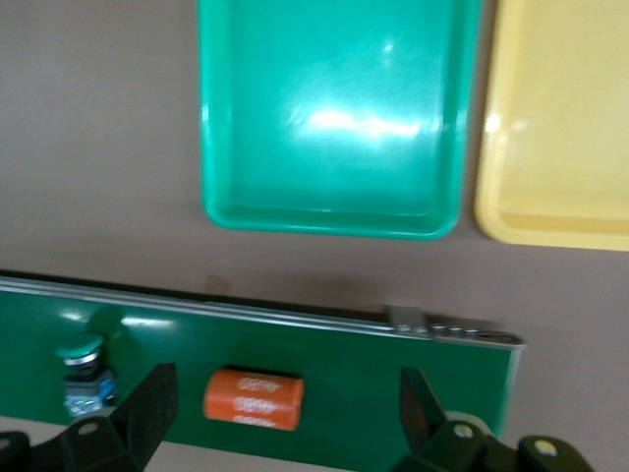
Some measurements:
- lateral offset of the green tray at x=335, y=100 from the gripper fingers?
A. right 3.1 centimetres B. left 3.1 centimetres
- A
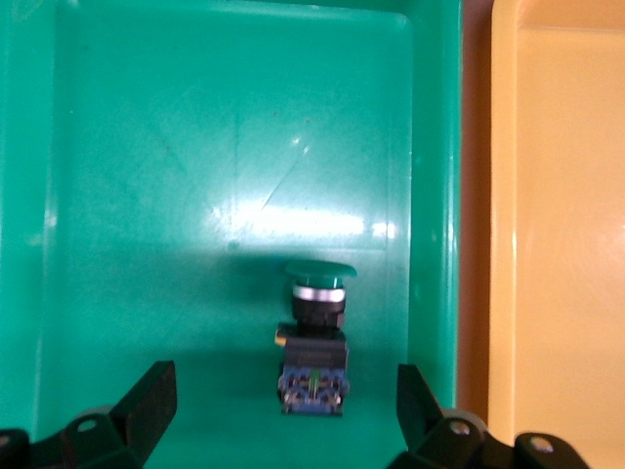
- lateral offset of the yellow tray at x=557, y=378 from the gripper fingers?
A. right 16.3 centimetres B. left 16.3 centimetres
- A
